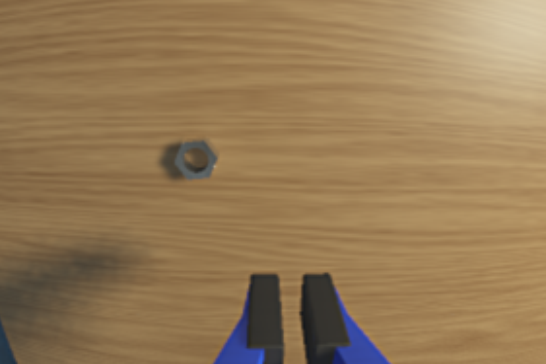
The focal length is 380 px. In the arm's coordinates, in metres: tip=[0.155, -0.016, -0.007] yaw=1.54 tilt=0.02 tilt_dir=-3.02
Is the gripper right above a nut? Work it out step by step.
Nut: pixel (189, 166)
Spot straight below the gripper: (279, 205)
Error right in the picture ≈ -0.047 m
Error up in the picture ≈ 0.024 m
Picture right, in the arm's axes = (cos(yaw), sin(yaw)) = (cos(1.54), sin(1.54)) = (0.031, 1.000)
Picture up, in the arm's axes = (-sin(yaw), cos(yaw)) = (-1.000, 0.031)
Move = error right × picture right + error up × picture up = -0.047 × (0.031, 1.000) + 0.024 × (-1.000, 0.031) = (-0.025, -0.046) m
New position = tip + move = (0.155, -0.016) + (-0.025, -0.046) = (0.130, -0.062) m
Distance to move = √((-0.025)² + (-0.046)²) = 0.052 m
Lined up (within 0.02 m)? 0.052 ≥ 0.02, so no
